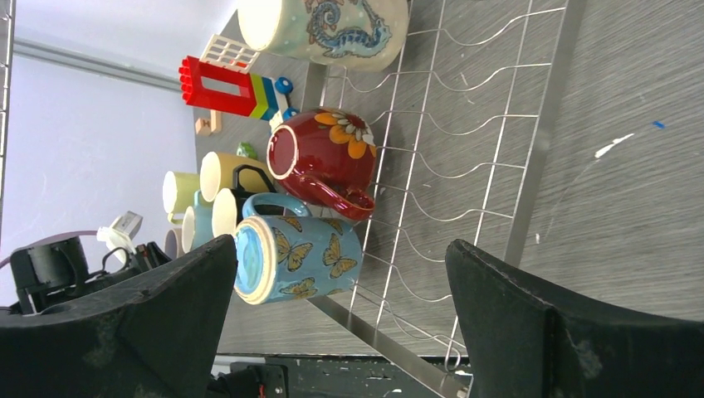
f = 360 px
- What's the z-distance of the point at (99,327) from the camera (inches)? Number only.
= 2.7
- which one closer to camera, the point at (119,299) or the point at (293,295)?
= point at (119,299)
- Quick check: how far is the point at (251,133) from the point at (226,381) (inches)? Number only.
= 17.3
- How far back from the lens is the point at (437,277) (inches)? Number only.
= 14.7
- Please tell me the depth of the point at (677,237) as seen from the camera. I need it in inches. Number only.
= 9.4
- Depth to the point at (226,381), please. I need it in inches. Number only.
= 22.9
- What depth would a depth sensor at the camera report for the point at (251,133) (inches)? Number only.
= 27.2
